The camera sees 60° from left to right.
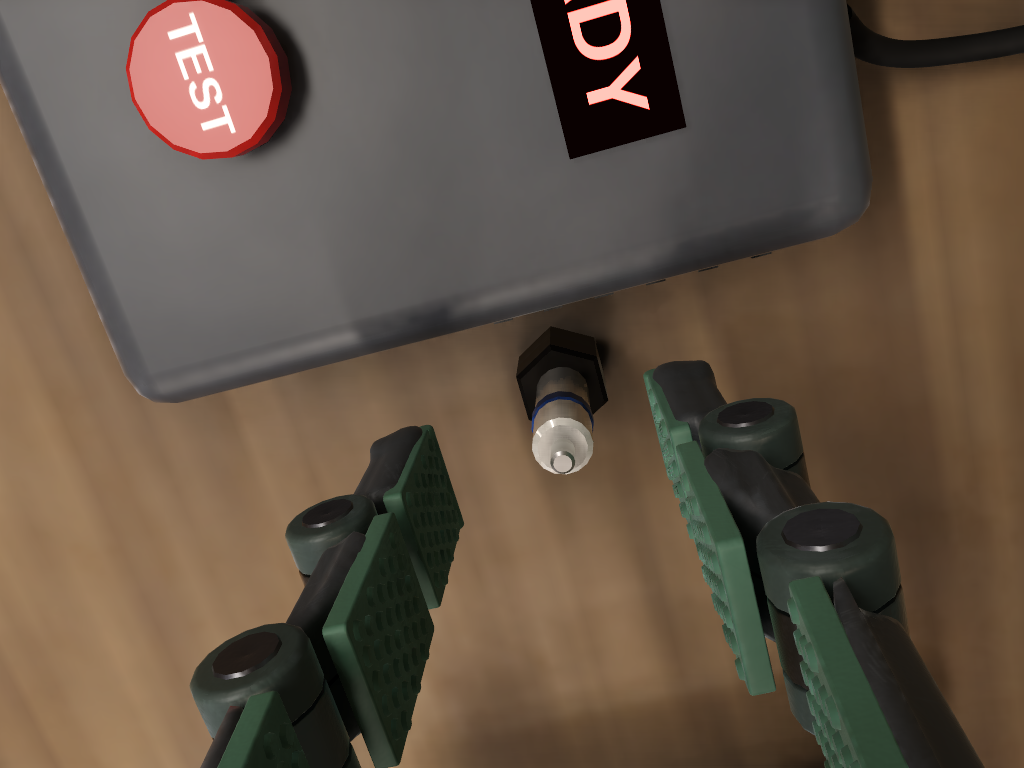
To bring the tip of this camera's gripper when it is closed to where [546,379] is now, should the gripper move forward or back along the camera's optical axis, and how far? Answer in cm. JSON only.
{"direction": "forward", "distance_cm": 4.7}

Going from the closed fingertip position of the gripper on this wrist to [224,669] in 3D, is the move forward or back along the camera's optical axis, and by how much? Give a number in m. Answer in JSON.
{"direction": "back", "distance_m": 0.055}

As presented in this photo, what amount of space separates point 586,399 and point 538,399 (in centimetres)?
1.1

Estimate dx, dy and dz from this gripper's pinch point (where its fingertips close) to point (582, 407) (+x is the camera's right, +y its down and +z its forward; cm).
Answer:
(0.8, -1.5, 2.9)

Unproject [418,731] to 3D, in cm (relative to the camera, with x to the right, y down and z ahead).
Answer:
(-3.0, 11.0, 28.3)

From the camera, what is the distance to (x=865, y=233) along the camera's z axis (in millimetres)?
228

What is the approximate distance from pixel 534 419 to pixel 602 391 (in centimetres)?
3.1

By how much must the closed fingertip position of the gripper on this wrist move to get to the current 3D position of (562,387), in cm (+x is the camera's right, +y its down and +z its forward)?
(0.4, -2.0, 3.7)

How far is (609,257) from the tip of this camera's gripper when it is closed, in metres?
0.047

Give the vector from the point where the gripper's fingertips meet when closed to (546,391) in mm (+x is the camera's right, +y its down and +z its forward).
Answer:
(1, -19, 38)

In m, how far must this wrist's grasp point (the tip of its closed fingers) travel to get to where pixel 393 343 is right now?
0.046

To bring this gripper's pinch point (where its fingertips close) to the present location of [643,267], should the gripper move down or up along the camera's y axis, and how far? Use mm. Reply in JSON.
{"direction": "up", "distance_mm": 43}

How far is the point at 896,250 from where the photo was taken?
0.750ft

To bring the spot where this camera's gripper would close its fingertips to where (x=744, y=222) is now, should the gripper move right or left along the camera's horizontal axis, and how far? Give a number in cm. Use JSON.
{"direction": "right", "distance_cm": 3.7}

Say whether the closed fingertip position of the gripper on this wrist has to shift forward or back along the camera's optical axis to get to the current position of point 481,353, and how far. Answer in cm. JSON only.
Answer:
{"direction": "forward", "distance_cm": 7.4}

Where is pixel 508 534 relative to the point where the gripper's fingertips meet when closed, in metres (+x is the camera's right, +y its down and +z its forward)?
(-0.008, 0.023, 0.091)

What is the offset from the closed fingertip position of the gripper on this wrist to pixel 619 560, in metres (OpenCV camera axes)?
(0.024, 0.031, 0.092)

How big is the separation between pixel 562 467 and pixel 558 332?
0.062 m

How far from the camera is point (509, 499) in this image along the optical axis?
25.6 cm

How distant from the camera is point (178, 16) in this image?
15.4cm
